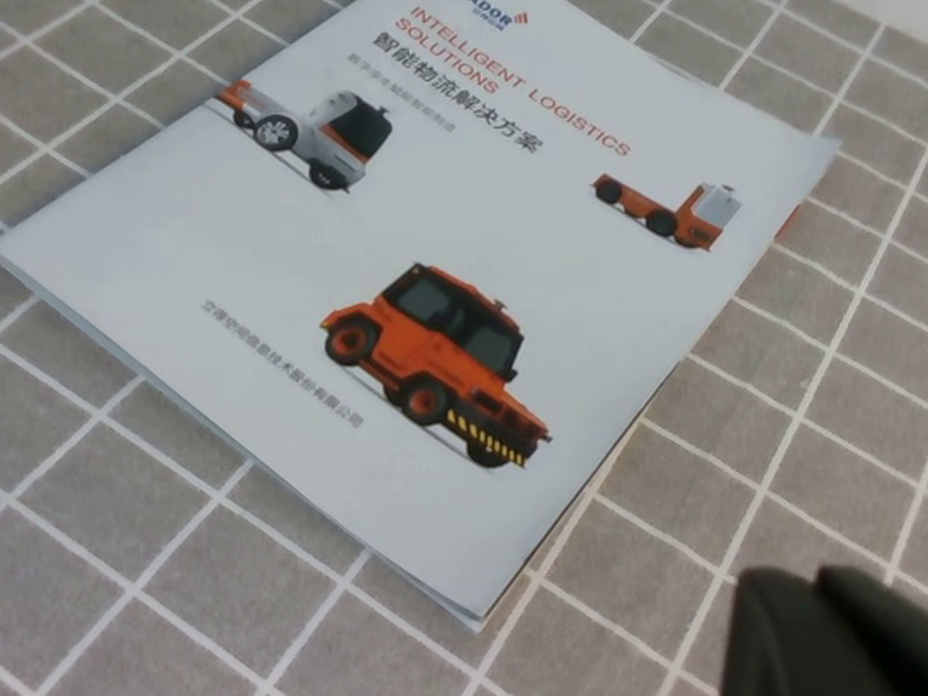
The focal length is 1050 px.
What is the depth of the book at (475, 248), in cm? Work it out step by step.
True span ≈ 21.5 cm
Opposite edges: (249, 75), (658, 388)
Span in the image = √((658 - 249)² + (388 - 75)²) = 515 px
Distance = focal length × true span / span in the image = 1050 × 21.5 / 515 = 43.8 cm
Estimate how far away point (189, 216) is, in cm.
40.2
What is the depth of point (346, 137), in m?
0.442
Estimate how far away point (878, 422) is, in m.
0.407
